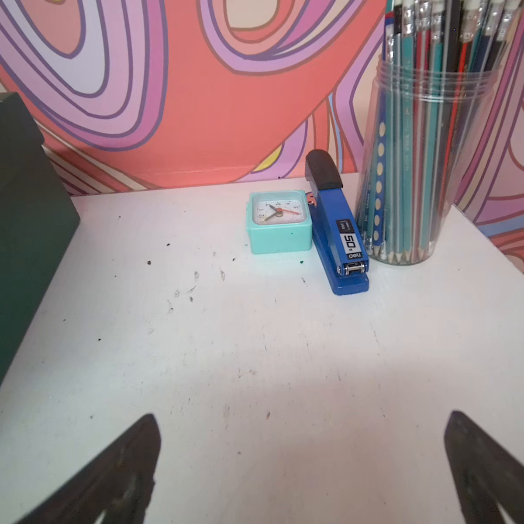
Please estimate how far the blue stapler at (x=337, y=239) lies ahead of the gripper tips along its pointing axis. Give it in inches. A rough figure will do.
7 inches
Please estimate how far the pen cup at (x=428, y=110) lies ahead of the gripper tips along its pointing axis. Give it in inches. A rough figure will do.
6 inches
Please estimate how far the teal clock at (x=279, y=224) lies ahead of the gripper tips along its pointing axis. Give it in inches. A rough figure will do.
8 inches
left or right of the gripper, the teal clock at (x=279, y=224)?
left
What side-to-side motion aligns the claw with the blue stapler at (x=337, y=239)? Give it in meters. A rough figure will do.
0.03 meters right
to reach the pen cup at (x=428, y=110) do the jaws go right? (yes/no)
yes
